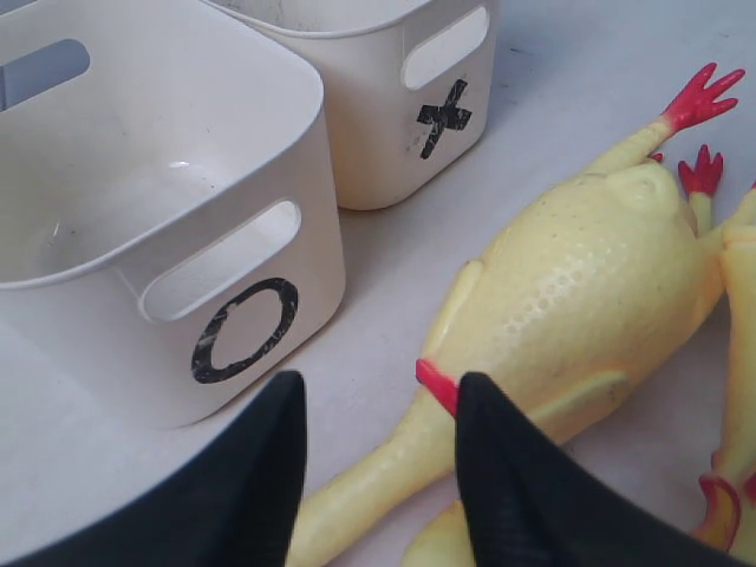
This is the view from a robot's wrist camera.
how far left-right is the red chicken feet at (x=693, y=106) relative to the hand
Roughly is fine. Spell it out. Right by sixteen centimetres
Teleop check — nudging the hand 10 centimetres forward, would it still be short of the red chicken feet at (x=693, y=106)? Yes
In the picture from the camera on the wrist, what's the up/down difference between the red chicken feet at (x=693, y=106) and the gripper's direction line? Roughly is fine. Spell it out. Up by four centimetres
